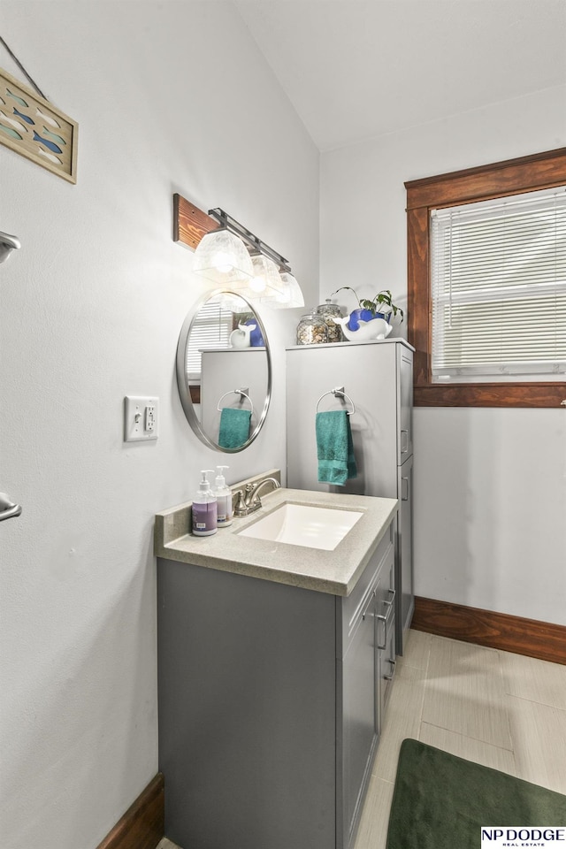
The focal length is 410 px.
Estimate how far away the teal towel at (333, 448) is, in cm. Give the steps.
Opposite edges: (335, 410), (338, 486)
Physical size ≈ 36.0 cm
Apparent size = √((338 − 335)² + (486 − 410)²) = 76 px
Depth = focal length × physical size ÷ apparent size = 410 × 36.0 ÷ 76 = 194.2 cm
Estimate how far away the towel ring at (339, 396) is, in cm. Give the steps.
Opposite edges: (316, 406), (354, 406)
Physical size ≈ 19.0 cm
Apparent size = 354 − 316 = 38 px
Depth = focal length × physical size ÷ apparent size = 410 × 19.0 ÷ 38 = 205.0 cm
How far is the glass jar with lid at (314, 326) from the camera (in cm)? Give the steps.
Opposite edges: (312, 311), (312, 345)
Physical size ≈ 17.5 cm
Apparent size = 345 − 311 = 34 px
Depth = focal length × physical size ÷ apparent size = 410 × 17.5 ÷ 34 = 211.0 cm
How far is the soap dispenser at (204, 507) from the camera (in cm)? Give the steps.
Opposite edges: (203, 470), (204, 536)
Physical size ≈ 20.7 cm
Apparent size = √((204 − 203)² + (536 − 470)²) = 66 px
Depth = focal length × physical size ÷ apparent size = 410 × 20.7 ÷ 66 = 128.6 cm
